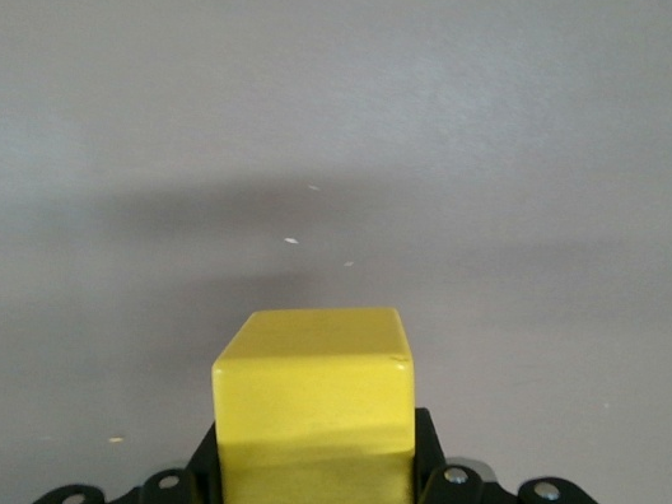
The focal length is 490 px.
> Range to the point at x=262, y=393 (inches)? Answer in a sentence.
The depth is 4.8 inches.
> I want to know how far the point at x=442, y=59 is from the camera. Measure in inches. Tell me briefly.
Approximately 10.5 inches.
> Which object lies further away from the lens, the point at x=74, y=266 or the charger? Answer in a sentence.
I can't answer that: there isn't a charger in the photo.
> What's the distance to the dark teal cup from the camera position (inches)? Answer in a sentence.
I can't tell, because I don't see any dark teal cup.
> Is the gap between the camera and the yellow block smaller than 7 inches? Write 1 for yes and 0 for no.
1
